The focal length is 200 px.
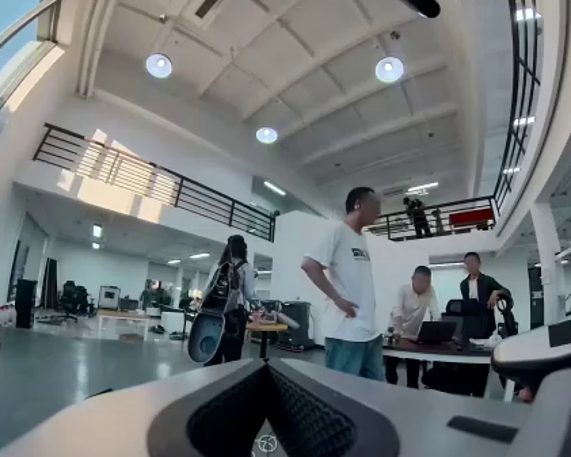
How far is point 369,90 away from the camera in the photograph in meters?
4.424

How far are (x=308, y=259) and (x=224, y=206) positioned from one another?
13.051 feet

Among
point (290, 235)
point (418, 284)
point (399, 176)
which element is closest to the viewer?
point (418, 284)

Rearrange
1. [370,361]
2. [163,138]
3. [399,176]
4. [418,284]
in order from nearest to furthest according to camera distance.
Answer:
[370,361] → [418,284] → [163,138] → [399,176]

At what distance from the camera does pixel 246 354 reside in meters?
2.927

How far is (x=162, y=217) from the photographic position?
11.120ft

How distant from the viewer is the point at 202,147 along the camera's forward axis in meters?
4.611

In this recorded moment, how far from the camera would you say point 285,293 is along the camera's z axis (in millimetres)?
4640

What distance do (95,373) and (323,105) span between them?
21.874 feet

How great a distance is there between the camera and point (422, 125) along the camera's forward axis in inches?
197.91

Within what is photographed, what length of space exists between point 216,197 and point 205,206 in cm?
43.1

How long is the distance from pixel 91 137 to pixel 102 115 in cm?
56.1

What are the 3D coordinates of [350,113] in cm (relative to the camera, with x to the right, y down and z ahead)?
(175.2, -310.7, 520.7)

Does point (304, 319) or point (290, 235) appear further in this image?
point (290, 235)

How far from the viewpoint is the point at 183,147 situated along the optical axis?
421.1 cm

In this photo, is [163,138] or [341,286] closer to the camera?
[341,286]

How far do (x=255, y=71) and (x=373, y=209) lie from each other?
180.54 inches

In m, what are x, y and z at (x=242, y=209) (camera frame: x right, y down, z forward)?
(-1.094, -0.498, 5.174)

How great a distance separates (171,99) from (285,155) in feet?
12.199

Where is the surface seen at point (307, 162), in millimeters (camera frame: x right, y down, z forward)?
(715, -2172, 6685)

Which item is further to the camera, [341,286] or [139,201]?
[139,201]

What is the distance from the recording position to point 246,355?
113.47 inches

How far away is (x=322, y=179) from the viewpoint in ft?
24.696
